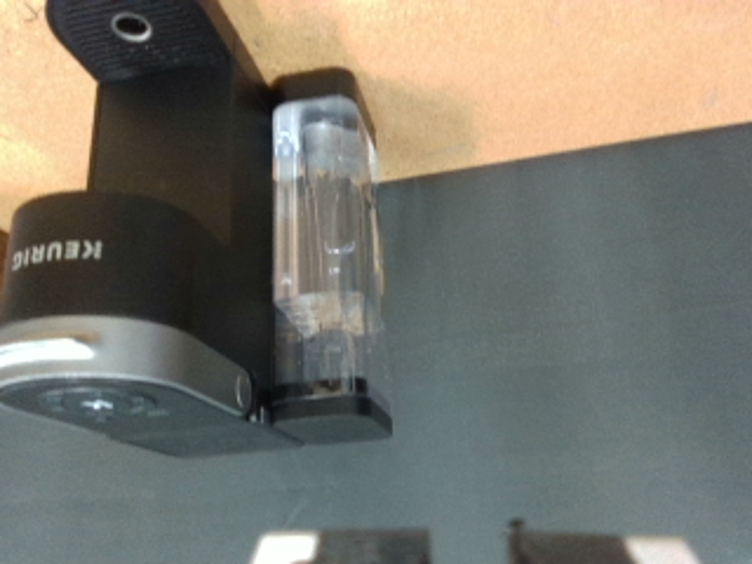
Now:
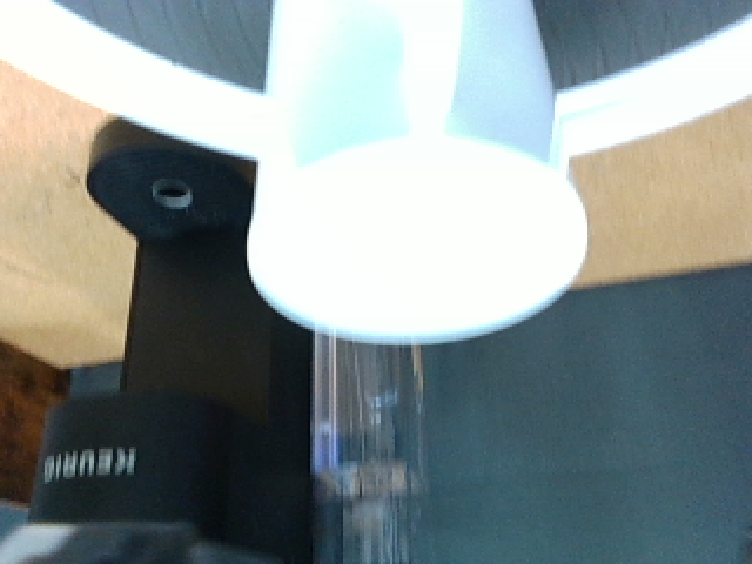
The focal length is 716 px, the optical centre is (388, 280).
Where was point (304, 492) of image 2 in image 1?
[266, 320]
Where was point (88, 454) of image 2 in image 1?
[55, 245]
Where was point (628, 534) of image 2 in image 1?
[569, 378]
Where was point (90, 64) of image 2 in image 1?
out of view
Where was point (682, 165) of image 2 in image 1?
[632, 16]
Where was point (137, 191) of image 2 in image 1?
[96, 21]
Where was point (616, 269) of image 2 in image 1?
[569, 136]
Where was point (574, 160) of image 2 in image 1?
[530, 6]
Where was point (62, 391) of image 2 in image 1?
hidden
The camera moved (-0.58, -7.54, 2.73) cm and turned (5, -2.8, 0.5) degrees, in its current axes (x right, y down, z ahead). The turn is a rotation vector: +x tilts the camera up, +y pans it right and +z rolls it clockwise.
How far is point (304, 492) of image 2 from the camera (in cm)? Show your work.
Match in image 1: (266, 320)
Lens distortion: small
Corrected for the turn = (266, 320) rotated by (-5, 2.8, -0.5) degrees = (301, 384)
Disparity in y = 384 - 492 = -108 px
Pixels from centre = 384 - 280 = 104 px
Depth = (focal length * move down - pixels from centre * move ahead) / disparity = (716 * (-7.54) - 104 * 2.73) / (-108) = (-5398.64 - 283.92) / (-108) = -5682.56 / (-108) = 52.6 cm
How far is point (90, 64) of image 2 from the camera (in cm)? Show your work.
Match in image 1: out of view, so can't triangulate
Estimated depth ~ 20.4 cm
